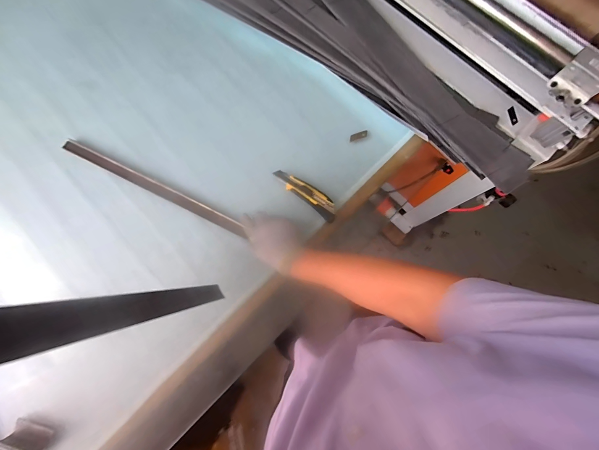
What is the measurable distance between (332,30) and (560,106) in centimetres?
50.9

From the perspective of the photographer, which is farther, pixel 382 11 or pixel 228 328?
pixel 382 11

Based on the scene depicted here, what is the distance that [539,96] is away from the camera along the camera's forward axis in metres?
0.552

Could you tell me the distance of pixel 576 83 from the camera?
0.485 meters

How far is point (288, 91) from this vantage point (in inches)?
26.76

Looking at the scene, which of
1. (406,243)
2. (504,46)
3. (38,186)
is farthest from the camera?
(406,243)

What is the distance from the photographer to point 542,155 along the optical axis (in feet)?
2.070

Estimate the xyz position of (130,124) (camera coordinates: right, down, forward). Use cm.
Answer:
(-39.8, -23.7, 65.5)

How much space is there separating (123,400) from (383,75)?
867 millimetres

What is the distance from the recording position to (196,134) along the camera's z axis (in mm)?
646

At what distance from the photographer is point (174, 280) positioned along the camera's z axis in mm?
572

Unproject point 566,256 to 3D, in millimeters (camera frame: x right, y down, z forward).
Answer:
(1525, 179, 1586)

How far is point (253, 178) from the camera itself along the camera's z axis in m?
0.626

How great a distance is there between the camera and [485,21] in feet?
1.763

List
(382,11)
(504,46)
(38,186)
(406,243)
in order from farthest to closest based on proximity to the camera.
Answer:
1. (406,243)
2. (382,11)
3. (38,186)
4. (504,46)

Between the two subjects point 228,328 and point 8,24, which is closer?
point 228,328

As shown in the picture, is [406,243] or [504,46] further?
[406,243]

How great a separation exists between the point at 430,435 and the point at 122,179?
694 mm

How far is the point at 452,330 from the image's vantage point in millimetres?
279

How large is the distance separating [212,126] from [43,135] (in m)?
0.401

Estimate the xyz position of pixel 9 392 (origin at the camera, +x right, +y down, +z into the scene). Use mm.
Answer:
(-543, 313, 521)

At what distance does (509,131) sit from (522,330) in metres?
0.606

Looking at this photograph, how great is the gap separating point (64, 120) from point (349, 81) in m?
0.688
